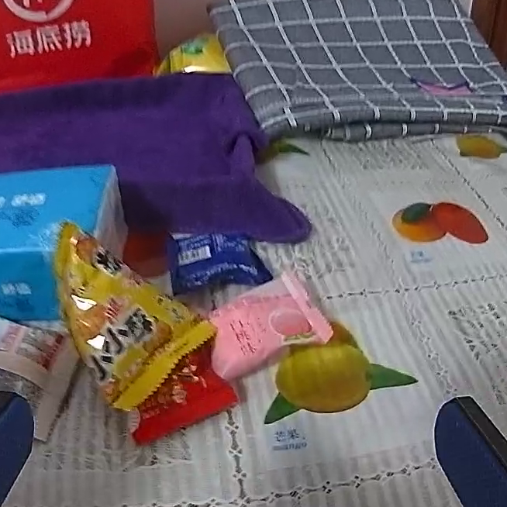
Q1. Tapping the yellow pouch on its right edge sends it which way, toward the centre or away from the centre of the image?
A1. away from the centre

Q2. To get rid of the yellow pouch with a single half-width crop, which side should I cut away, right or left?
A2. left

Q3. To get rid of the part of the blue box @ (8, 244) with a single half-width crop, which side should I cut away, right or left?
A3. left

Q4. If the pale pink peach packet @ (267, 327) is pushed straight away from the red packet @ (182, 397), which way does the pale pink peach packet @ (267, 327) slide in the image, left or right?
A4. right

